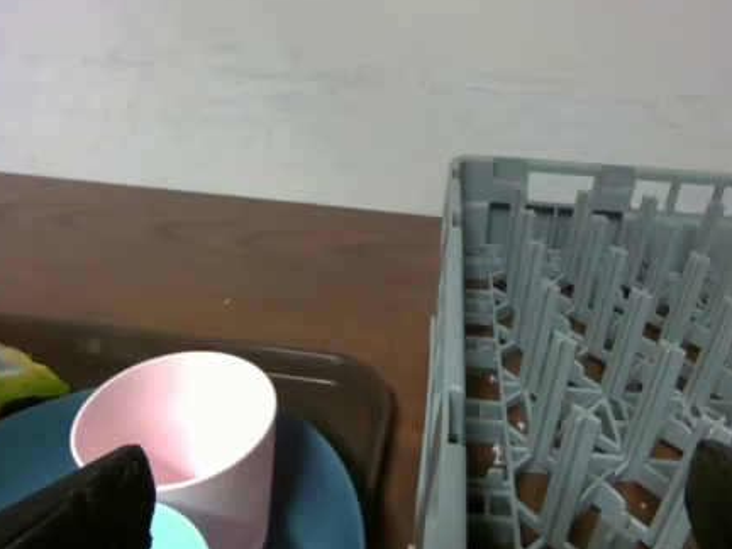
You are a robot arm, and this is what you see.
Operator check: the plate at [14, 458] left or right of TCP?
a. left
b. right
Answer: a
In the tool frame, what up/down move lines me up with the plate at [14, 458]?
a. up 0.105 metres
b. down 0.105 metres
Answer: b
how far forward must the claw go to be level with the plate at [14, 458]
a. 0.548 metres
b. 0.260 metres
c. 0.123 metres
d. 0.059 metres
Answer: c
